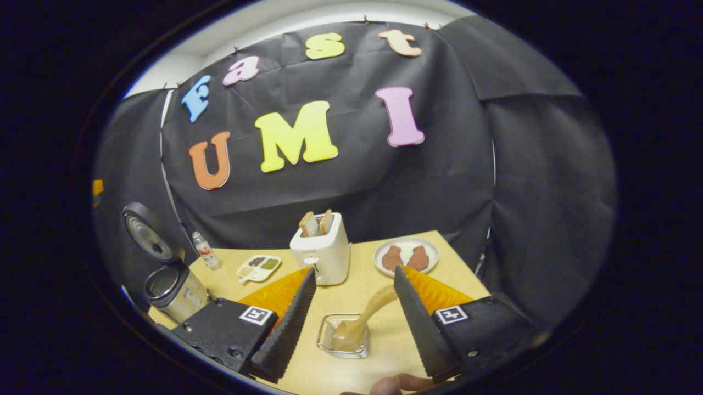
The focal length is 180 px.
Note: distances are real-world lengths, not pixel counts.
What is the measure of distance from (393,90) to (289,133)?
522 millimetres

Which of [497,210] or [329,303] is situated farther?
[497,210]

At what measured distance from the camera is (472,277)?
14.02 inches

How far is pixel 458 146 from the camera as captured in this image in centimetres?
68.8

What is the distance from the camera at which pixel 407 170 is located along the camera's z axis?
73.4 centimetres

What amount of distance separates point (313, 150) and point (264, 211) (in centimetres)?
39.5

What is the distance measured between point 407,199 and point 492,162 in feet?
1.751

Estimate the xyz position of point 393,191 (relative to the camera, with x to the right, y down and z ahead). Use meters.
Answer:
(0.175, -0.045, 0.761)

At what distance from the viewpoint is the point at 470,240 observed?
2.663ft

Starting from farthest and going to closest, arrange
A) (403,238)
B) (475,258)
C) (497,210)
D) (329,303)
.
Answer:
(475,258) > (497,210) > (403,238) > (329,303)

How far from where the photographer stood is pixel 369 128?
69.2 centimetres

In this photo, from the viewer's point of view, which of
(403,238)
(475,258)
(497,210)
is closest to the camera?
(403,238)

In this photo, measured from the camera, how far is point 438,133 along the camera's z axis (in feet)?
2.232

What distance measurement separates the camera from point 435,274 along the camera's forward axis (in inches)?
16.28

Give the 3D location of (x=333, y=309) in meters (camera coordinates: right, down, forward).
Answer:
(-0.052, 0.311, 0.364)

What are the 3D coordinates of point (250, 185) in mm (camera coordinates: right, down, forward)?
(-496, -84, 737)

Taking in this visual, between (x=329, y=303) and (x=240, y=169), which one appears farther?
(x=240, y=169)

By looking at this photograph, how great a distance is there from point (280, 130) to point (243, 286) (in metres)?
0.746

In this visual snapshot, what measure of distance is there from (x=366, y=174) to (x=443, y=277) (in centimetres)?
53.6

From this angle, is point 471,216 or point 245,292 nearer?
point 245,292

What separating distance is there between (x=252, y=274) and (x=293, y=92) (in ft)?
2.971

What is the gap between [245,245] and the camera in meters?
0.805

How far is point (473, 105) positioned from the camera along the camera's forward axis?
0.606 m
